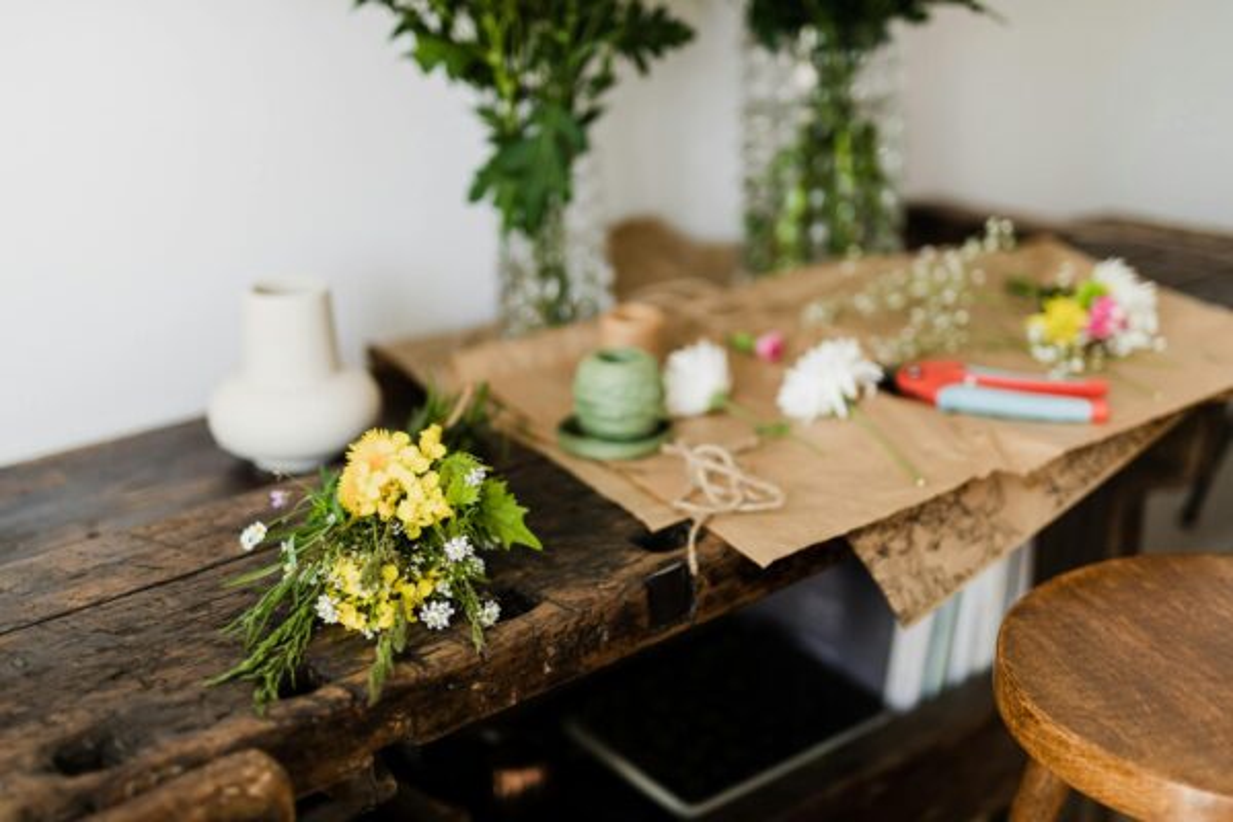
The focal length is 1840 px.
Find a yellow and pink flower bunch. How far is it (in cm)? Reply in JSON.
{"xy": [1096, 319], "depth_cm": 162.2}
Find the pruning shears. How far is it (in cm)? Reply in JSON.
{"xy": [1003, 393], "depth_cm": 152.1}
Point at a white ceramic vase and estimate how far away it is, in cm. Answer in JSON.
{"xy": [290, 383], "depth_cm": 146.8}
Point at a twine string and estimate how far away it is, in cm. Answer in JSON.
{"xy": [718, 490], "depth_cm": 140.9}
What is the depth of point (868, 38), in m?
1.852
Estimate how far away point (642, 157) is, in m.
2.013
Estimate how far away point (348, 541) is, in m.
1.271
